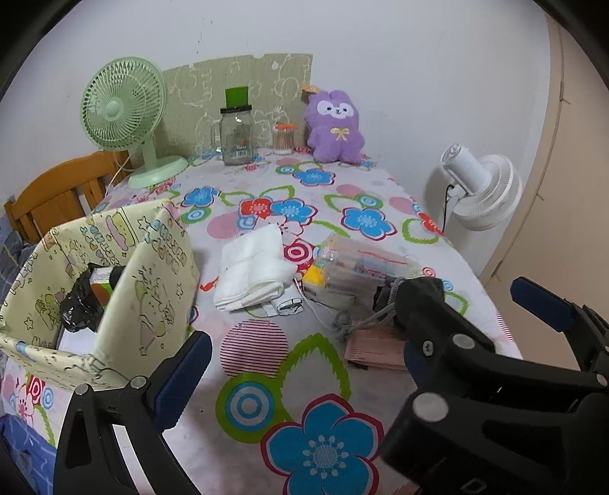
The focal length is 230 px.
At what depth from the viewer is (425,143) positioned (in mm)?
629

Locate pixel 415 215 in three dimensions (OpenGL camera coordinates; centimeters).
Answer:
(18.0, 8.5, -35.4)

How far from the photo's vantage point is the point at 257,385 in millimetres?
161

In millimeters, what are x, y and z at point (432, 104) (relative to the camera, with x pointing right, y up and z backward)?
(399, 513, -531)

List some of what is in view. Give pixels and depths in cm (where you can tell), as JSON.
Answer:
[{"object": "purple plush", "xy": [335, 129], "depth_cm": 47.0}, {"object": "green fan", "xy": [121, 110]}, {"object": "clear plastic case", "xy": [361, 266]}, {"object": "white floor fan", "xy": [483, 190], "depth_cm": 52.8}, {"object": "wooden chair", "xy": [57, 194]}, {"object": "white folded cloth", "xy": [251, 270], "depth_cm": 19.9}]

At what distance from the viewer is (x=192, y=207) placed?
350 millimetres

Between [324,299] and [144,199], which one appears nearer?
[324,299]

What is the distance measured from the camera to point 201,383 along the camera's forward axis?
0.514 ft

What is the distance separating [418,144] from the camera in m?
0.63

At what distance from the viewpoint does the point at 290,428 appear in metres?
0.14

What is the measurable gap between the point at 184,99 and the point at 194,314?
60.1 centimetres

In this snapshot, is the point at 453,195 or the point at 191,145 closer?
the point at 191,145

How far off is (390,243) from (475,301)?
0.14m

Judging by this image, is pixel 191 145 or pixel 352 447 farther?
pixel 191 145

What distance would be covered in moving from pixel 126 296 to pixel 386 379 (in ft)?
0.63

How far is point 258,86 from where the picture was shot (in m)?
0.47

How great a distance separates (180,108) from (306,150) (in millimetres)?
383

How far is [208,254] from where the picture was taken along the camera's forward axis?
0.27 m
